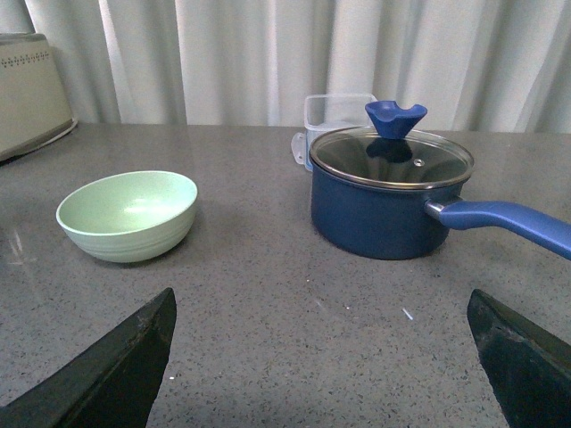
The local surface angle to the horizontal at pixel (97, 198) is 69°.
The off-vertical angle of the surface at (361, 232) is 5°.
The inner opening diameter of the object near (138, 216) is 12.9 centimeters.
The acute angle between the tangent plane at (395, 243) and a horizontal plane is 83°.
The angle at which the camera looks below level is 30°.
